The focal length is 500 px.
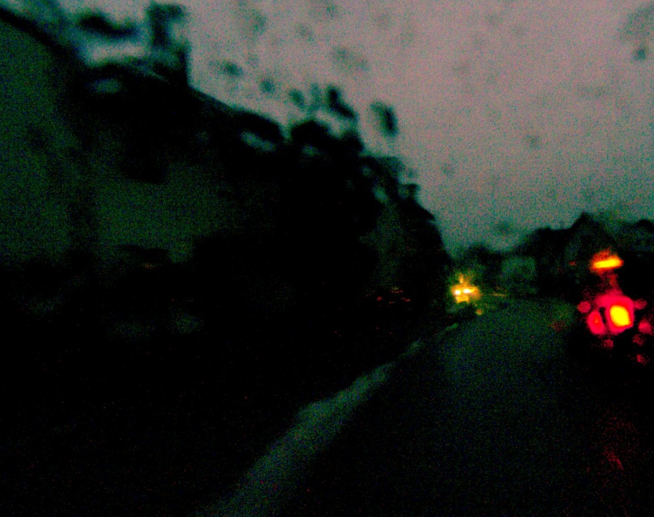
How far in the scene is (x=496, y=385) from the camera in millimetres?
8148

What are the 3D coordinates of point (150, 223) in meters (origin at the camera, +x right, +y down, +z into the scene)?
(-3.72, -0.71, 12.41)

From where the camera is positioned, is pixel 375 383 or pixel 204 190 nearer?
pixel 375 383

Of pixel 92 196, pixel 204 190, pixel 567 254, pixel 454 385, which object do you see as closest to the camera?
pixel 454 385

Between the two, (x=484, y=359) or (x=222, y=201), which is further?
(x=222, y=201)

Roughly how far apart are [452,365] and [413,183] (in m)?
38.9

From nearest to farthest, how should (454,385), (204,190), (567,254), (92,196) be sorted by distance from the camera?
1. (454,385)
2. (92,196)
3. (204,190)
4. (567,254)

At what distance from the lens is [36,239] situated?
10.7 m

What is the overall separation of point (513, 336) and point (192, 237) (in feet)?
33.6

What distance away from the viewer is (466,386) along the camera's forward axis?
835 centimetres

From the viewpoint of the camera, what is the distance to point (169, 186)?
13.1 metres

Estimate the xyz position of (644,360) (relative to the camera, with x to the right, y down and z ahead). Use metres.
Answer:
(4.17, 1.32, 5.72)

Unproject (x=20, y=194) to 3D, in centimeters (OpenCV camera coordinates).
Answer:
(-541, -111, 1082)

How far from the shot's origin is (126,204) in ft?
38.7

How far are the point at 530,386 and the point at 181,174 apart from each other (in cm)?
982

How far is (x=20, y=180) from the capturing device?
35.5 feet

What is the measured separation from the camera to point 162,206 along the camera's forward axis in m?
12.8

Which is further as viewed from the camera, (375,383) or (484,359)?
(484,359)

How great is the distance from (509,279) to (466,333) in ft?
199

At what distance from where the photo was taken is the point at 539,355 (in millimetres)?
11322

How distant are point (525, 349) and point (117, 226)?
1009 centimetres

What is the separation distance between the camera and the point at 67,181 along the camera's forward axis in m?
10.6

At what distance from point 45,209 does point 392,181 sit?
27936 millimetres
